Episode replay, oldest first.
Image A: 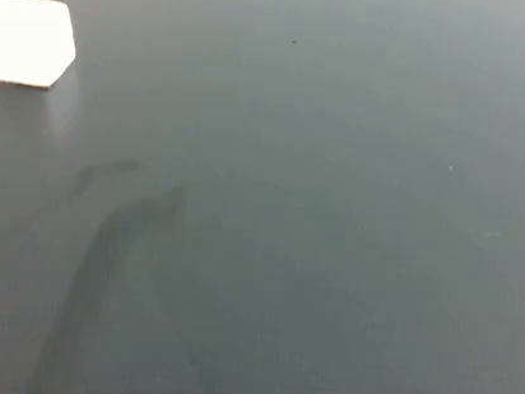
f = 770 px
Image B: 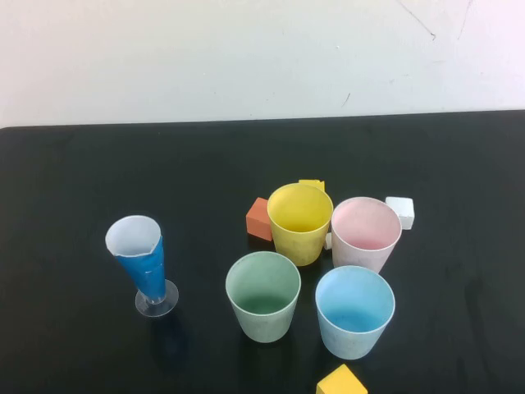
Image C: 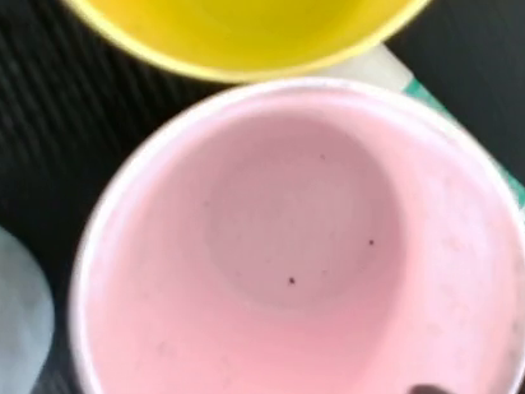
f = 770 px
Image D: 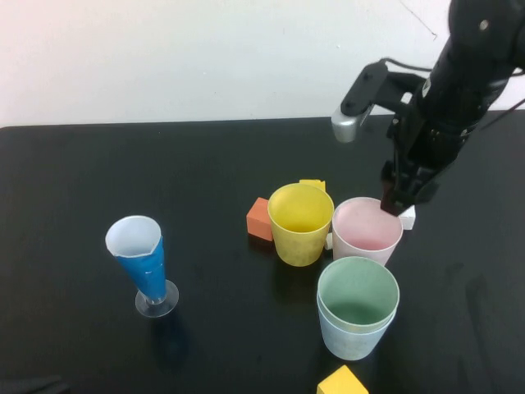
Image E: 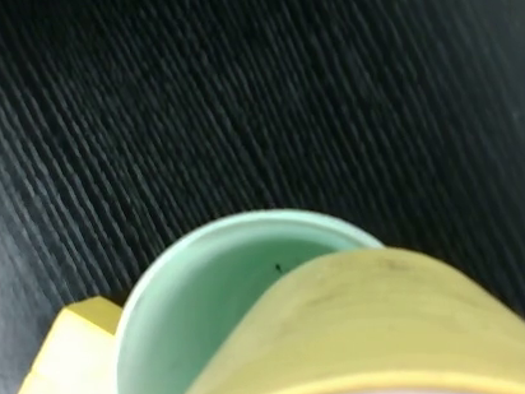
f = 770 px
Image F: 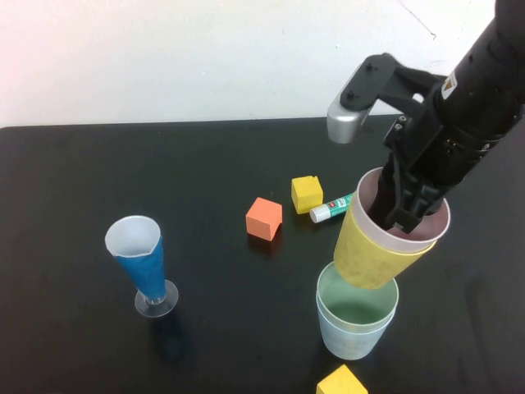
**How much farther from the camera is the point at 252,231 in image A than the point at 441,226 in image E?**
7.1 centimetres

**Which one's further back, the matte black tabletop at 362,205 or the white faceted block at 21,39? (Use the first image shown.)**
the white faceted block

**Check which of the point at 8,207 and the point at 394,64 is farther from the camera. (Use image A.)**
the point at 394,64

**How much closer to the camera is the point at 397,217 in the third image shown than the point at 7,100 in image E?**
4.1 centimetres

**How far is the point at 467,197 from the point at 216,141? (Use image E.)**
8.0 centimetres

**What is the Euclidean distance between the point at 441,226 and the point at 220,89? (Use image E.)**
8.1 centimetres

